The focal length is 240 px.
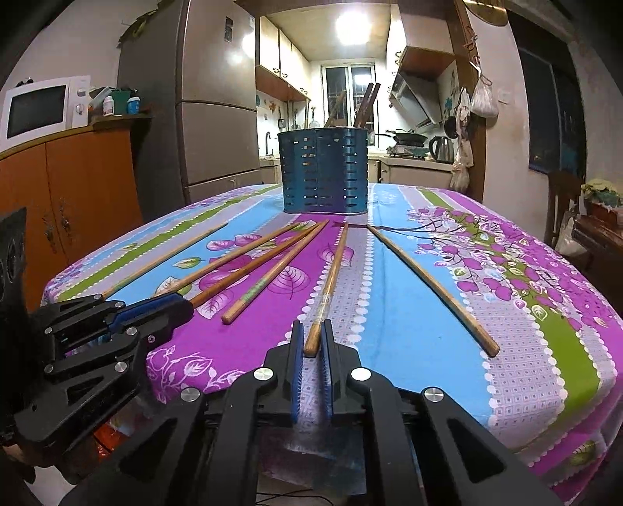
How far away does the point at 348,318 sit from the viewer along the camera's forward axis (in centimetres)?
14.6

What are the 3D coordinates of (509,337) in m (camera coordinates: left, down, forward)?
(-0.126, 0.046, 0.107)

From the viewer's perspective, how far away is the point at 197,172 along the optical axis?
0.825 meters

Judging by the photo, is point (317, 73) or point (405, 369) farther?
point (317, 73)

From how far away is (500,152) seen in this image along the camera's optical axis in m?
0.948

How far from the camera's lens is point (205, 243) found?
291 millimetres

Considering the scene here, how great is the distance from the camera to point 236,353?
121mm

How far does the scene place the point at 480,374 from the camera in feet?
0.299

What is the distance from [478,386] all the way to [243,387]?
10.8 cm

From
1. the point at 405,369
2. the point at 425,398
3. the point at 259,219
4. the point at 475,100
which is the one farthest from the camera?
the point at 475,100

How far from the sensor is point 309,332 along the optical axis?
0.134 m

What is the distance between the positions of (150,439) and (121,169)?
1050mm

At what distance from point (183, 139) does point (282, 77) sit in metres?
1.801

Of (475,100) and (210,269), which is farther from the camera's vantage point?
(475,100)

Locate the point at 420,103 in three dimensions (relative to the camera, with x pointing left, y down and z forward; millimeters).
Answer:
(-978, -1436, 1611)

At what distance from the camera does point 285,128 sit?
9.795 feet

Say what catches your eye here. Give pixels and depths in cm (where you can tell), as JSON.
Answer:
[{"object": "fridge", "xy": [218, 117], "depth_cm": 85.5}, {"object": "blue perforated utensil holder", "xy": [323, 175], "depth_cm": 35.9}, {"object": "microwave", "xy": [39, 109]}]

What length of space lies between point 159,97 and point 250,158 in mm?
594
